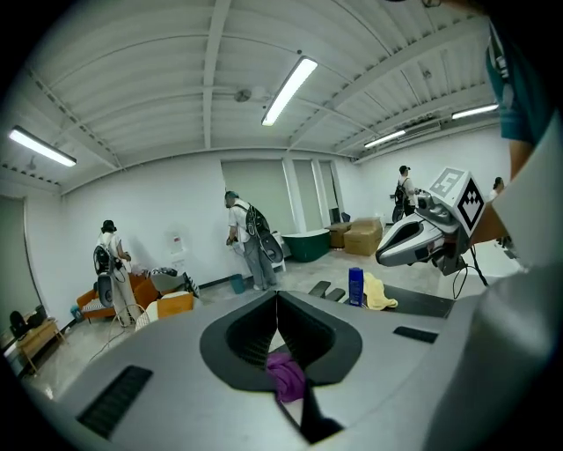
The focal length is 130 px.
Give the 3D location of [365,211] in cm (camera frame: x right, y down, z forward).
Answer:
(352.9, -53.9, 500.3)

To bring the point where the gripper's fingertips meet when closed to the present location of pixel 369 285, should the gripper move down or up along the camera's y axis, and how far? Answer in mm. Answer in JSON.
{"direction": "down", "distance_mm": 267}

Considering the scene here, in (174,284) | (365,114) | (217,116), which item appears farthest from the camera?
(365,114)

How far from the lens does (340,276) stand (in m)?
2.07

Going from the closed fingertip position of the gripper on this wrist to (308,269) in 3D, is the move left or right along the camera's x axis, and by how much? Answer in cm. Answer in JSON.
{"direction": "right", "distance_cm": 54.5}

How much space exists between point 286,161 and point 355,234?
2.56 m

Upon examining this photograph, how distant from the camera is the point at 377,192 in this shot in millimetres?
4491

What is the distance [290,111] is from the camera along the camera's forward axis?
79.38 inches

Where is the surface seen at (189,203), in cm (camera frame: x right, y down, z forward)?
(-185.1, -42.2, 237.2)

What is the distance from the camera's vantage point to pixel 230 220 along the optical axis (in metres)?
2.02

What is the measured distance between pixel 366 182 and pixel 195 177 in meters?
5.86

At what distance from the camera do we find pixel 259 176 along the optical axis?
10.561 ft

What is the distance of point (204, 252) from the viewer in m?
2.50

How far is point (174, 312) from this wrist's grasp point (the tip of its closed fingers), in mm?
1946

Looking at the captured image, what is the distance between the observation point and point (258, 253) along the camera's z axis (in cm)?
205.3

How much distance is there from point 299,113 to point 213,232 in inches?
116.00

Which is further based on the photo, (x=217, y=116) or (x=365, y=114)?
(x=365, y=114)

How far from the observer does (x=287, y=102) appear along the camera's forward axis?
1.40 meters

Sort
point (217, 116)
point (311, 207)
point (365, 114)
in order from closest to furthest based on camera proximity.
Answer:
point (217, 116)
point (365, 114)
point (311, 207)

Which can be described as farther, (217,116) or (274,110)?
(217,116)

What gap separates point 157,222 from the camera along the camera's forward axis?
2059 millimetres

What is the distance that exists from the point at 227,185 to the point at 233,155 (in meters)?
0.72

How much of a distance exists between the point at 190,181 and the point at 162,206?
75.8cm

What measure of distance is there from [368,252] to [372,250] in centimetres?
16.9

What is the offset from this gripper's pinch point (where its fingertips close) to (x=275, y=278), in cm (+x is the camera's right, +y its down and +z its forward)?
(-10.3, 92.4, 219.1)

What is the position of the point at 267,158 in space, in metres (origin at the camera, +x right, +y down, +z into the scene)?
(-0.344, -1.724, 3.266)
